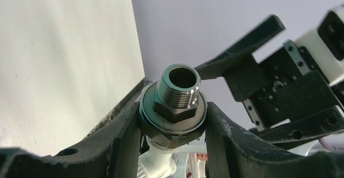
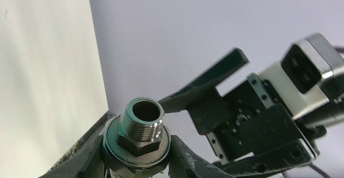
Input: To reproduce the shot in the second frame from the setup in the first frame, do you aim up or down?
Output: up
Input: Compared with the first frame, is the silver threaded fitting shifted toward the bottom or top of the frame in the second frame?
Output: bottom
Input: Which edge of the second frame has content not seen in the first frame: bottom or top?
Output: top
